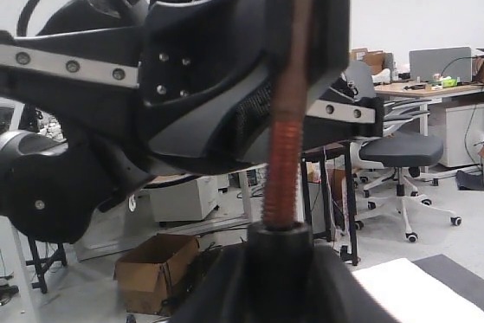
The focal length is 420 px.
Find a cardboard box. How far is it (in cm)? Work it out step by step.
Pixel: (151, 271)
Edges: (115, 271), (185, 276)
Size in pixels = sqrt((185 - 115)^2 + (276 - 271)^2) = 70 px
Physical size: about 32.7 cm
Depth = focal length * physical size / size in pixels = 420 * 32.7 / 70 = 196.2 cm
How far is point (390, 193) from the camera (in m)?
3.094
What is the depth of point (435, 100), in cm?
345.9
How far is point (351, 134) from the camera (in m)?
0.210
